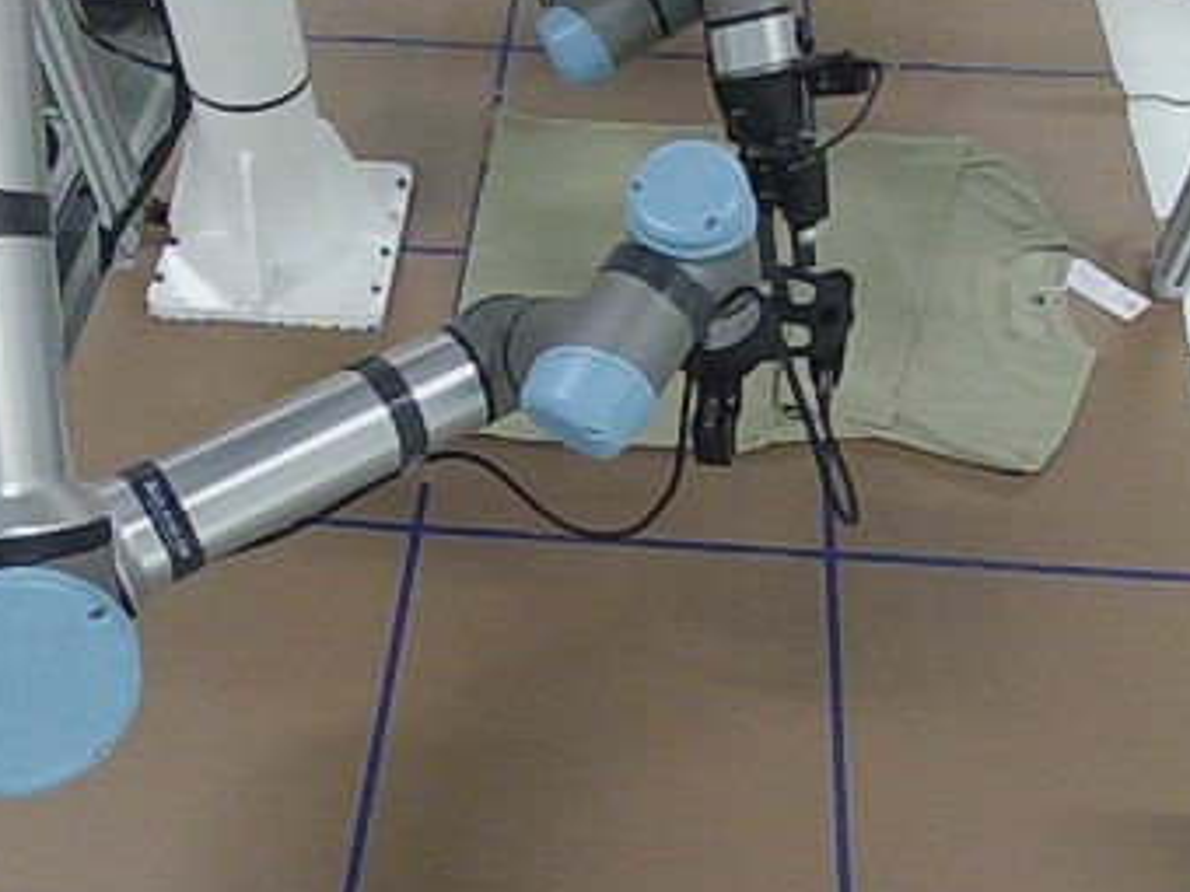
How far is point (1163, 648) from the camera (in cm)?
117.7
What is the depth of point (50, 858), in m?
1.058
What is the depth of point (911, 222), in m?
1.507
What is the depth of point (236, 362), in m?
1.376
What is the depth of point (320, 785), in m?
1.096
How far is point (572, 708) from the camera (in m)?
1.137
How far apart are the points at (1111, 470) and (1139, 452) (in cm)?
3.8
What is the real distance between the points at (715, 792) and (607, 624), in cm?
19.2
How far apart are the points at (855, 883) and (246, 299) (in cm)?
88.3
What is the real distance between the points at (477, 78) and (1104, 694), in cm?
109.5
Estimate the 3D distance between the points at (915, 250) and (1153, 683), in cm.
58.6
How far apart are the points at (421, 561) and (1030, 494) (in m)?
0.602
